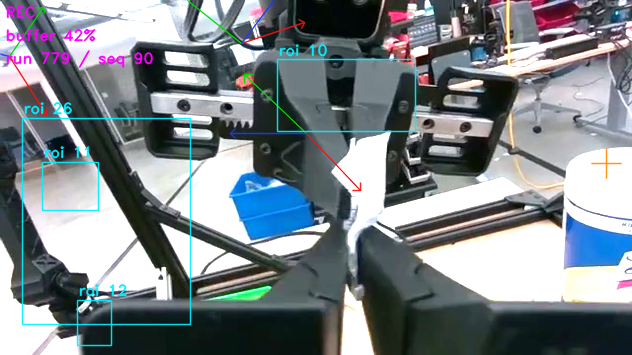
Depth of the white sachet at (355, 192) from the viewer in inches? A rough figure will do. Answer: 4 inches
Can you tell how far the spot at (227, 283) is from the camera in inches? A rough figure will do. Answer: 26 inches
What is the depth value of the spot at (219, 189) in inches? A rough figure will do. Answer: 134 inches
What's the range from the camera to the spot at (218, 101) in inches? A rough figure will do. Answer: 6 inches
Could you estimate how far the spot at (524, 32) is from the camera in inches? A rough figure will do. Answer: 107 inches
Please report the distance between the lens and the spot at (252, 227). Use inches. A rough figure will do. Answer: 92 inches
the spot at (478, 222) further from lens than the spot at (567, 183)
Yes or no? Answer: yes
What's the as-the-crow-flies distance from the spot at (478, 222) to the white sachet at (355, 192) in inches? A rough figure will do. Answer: 24 inches
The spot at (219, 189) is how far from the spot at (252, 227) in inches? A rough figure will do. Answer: 49 inches
